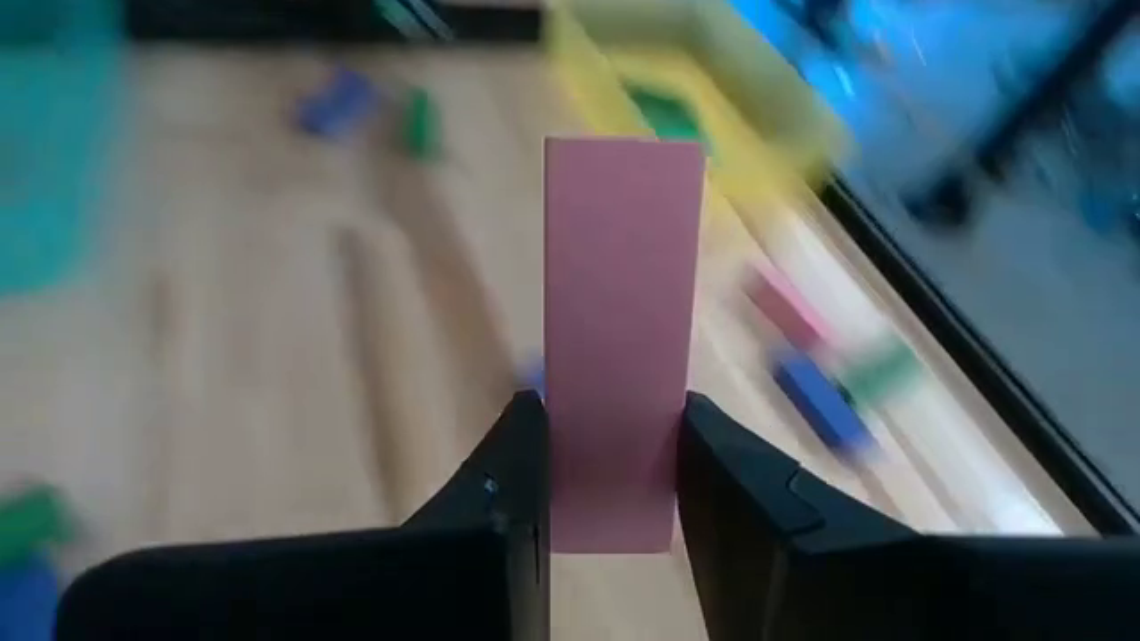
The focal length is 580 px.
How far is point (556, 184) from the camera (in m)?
0.082
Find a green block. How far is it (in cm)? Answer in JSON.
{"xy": [32, 513], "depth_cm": 22.1}
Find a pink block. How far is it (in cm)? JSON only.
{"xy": [624, 184], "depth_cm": 8.3}
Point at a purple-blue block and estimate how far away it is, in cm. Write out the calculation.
Location: (829, 415)
Edge pixels: (781, 353), (856, 449)
Span in the image = sqrt((856 - 781)**2 + (449 - 353)**2) = 122 px
Physical span ~ 7.2 cm
Distance = focal length * physical span / span in the image = 580 * 7.2 / 122 = 34.2 cm
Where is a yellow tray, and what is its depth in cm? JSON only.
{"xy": [679, 47], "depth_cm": 63.4}
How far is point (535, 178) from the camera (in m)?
0.453
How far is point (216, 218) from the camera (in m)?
0.362
